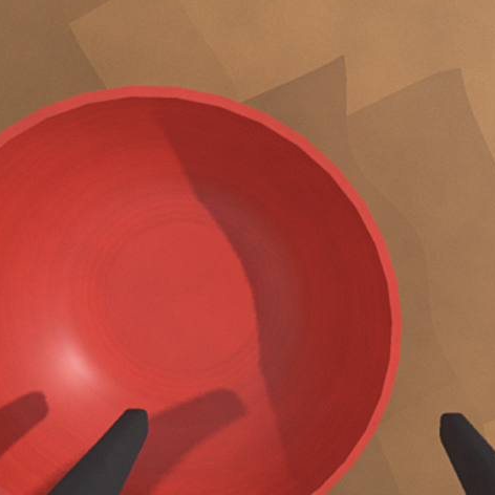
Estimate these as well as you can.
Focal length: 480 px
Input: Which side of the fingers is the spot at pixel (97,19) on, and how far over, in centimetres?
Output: Left: 7.3 centimetres.
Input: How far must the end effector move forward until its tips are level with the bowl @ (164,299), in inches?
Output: About 2.6 inches.
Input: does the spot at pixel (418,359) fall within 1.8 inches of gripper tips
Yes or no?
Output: No.
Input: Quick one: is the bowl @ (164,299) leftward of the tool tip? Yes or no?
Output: Yes.
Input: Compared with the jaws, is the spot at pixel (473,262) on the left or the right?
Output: Right.
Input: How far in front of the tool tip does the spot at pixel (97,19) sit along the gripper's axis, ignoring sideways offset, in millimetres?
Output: About 71 millimetres.
